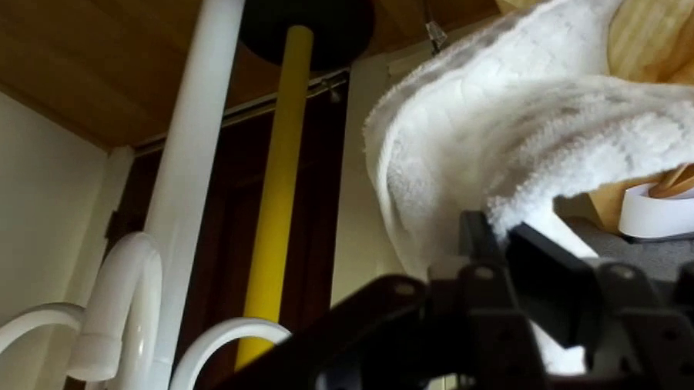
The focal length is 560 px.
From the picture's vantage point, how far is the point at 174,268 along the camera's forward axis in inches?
16.45

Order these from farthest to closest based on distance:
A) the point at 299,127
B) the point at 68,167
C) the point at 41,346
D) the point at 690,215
1. the point at 68,167
2. the point at 41,346
3. the point at 299,127
4. the point at 690,215

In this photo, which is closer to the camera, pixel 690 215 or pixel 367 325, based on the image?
pixel 367 325

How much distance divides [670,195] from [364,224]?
0.791 m

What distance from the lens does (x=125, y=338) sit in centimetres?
36.9

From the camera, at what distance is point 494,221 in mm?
154

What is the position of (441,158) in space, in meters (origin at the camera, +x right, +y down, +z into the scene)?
(0.031, -0.012, 0.179)

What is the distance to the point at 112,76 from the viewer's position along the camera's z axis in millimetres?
1747

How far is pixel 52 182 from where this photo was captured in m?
1.932

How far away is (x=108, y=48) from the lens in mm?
1644

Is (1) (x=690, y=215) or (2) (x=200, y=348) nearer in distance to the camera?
(2) (x=200, y=348)

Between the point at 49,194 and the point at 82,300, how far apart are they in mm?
368

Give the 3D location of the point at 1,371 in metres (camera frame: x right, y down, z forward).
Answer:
(-0.957, 0.492, 1.685)

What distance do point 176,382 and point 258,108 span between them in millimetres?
1434

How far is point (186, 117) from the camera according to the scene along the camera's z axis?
19.20 inches

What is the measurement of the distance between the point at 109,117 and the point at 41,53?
305 millimetres

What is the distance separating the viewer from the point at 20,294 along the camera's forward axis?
69.13 inches
